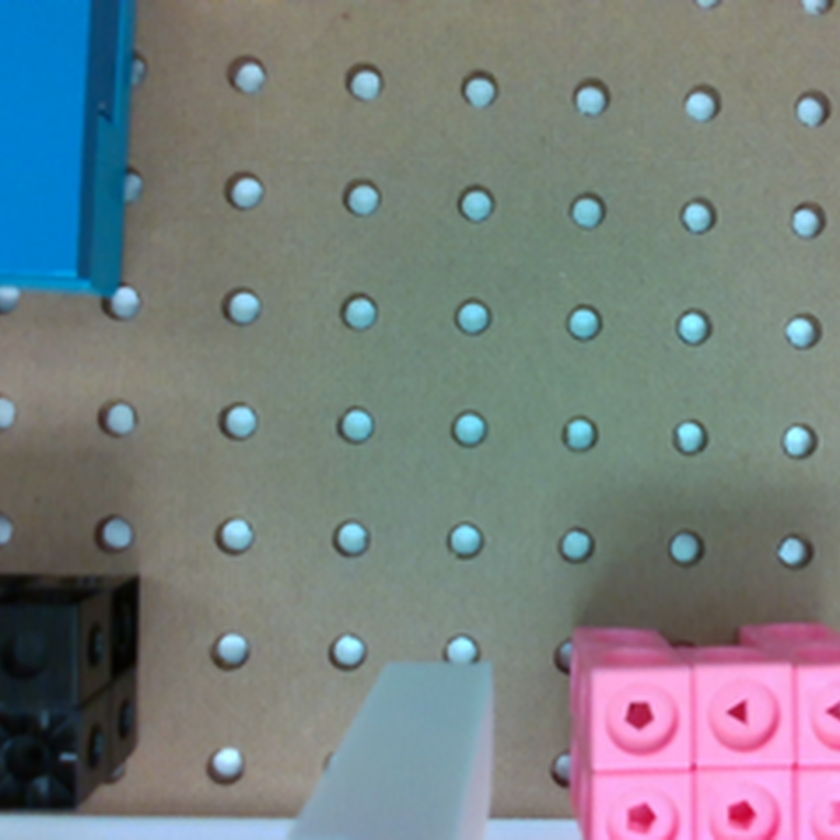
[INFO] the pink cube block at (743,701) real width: 0.02 m
